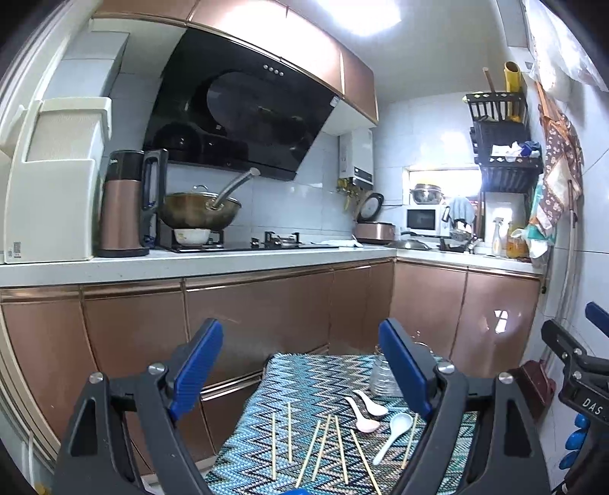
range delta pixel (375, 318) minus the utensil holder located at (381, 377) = 28.4 inches
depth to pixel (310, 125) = 44.5 inches
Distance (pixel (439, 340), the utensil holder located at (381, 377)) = 34.2 inches
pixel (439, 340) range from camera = 43.9 inches
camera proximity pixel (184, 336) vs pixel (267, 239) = Pixel (184, 336)
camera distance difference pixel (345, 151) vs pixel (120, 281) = 51.0 inches
